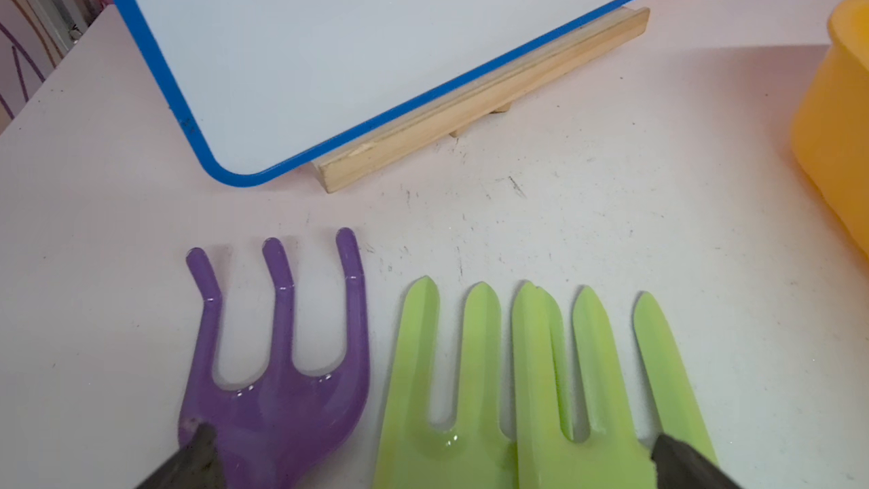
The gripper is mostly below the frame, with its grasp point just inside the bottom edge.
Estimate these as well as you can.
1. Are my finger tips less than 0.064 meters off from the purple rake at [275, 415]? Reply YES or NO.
NO
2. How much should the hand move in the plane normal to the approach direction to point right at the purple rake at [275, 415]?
left 0.058 meters / down 0.052 meters
